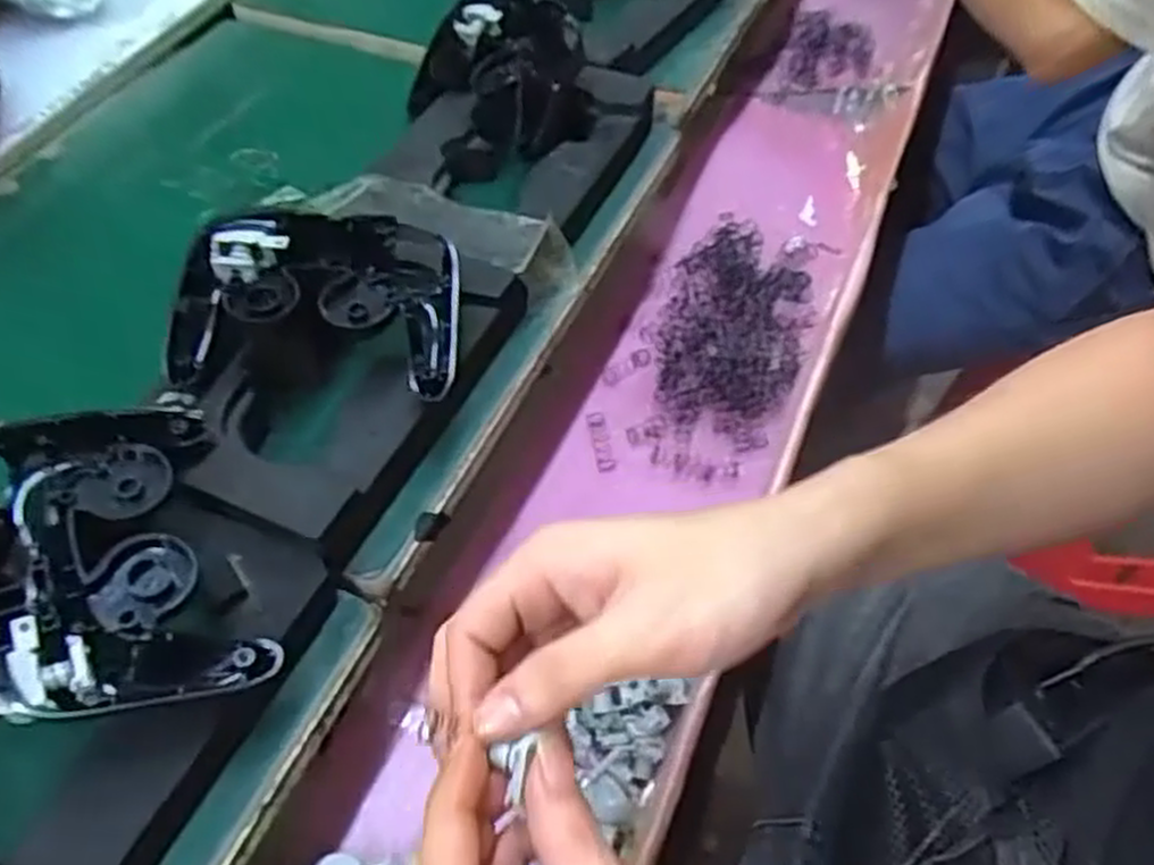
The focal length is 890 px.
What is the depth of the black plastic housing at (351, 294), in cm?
46.0
